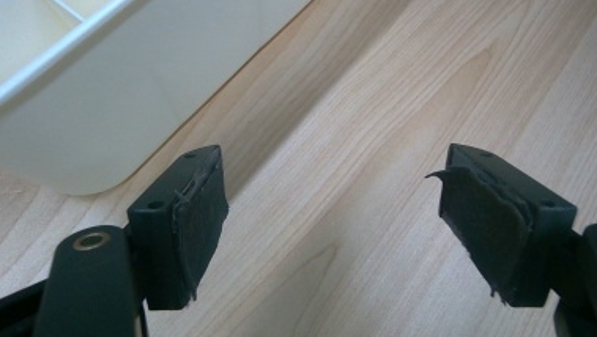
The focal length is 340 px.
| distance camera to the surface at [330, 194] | 15.9 cm |
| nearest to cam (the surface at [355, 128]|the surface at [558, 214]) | The surface at [558, 214] |
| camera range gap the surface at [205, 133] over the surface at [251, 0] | 2.2 cm |
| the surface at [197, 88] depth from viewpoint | 15.5 cm |
